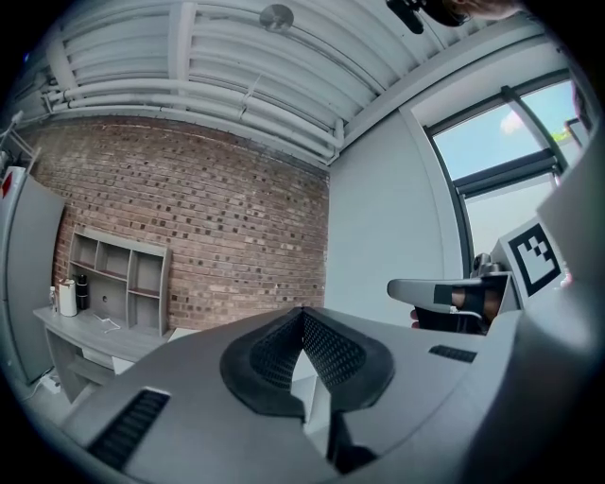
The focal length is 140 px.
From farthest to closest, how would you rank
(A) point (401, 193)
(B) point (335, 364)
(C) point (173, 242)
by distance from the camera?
(A) point (401, 193) → (C) point (173, 242) → (B) point (335, 364)

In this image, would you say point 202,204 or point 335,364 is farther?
point 202,204

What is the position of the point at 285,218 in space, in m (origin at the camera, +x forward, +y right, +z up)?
(1.293, -0.135, 0.208)

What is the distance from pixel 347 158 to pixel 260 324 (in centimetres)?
181.6

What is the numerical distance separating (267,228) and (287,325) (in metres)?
1.16

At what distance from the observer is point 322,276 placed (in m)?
1.41

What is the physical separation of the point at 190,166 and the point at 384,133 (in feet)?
5.87

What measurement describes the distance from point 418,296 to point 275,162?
152.0 centimetres

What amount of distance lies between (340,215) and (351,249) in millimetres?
387

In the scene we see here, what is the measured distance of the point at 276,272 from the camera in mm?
1182

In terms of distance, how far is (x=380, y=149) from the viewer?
1.12 metres

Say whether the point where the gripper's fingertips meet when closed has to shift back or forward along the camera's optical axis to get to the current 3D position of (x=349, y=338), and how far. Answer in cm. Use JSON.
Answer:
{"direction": "back", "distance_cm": 5.2}

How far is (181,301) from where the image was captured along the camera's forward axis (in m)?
0.79

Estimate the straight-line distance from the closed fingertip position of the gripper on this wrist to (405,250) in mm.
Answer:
1035

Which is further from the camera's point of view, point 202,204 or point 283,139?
point 283,139

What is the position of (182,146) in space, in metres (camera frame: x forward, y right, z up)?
(0.880, -1.015, 0.825)

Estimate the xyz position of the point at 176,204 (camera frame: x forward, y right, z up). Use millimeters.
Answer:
(848, -928, 276)

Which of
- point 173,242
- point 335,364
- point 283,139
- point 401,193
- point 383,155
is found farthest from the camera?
point 283,139

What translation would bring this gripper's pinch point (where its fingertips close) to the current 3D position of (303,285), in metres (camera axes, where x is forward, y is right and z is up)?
(1.184, 0.022, -0.353)

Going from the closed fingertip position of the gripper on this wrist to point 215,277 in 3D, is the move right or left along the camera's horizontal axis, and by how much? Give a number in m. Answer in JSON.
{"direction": "left", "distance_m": 0.636}

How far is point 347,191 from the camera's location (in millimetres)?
1403

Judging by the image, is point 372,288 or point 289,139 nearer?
point 372,288

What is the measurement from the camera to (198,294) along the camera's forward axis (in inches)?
33.99

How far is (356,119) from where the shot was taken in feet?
3.79

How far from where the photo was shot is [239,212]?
1.09 meters

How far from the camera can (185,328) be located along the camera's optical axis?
0.77 m

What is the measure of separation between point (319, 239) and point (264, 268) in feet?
2.10
